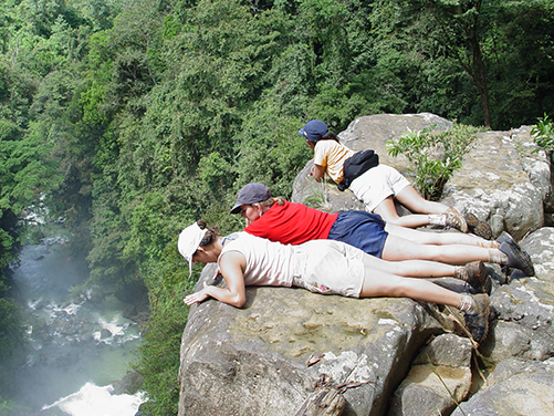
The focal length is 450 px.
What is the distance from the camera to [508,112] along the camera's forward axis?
13926mm

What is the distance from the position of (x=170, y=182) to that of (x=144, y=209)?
69.9 inches

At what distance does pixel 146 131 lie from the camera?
71.3 feet

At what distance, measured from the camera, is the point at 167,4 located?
27022 mm

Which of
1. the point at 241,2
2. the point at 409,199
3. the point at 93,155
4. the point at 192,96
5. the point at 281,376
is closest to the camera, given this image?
the point at 281,376

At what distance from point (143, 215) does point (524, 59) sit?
51.9 feet

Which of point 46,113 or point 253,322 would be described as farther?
point 46,113

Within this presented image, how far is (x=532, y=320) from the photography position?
12.0 ft

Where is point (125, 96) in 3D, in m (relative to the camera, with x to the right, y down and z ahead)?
(-8.82, -6.46, 25.63)

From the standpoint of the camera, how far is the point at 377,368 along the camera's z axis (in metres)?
2.98

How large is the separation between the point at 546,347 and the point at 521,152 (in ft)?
10.9

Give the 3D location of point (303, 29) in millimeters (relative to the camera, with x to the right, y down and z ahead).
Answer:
(979, -6646, 16618)

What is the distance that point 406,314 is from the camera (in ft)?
10.8

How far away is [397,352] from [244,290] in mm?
1269

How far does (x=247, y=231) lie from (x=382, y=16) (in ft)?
50.8

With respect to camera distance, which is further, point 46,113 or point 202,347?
point 46,113

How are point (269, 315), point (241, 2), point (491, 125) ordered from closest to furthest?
1. point (269, 315)
2. point (491, 125)
3. point (241, 2)

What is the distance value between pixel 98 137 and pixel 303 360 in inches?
1150

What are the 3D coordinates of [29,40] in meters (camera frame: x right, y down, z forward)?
(-23.65, -15.98, 41.78)

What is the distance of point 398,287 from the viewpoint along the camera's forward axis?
3455 mm

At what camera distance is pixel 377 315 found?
131 inches

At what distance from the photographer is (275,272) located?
12.2 feet
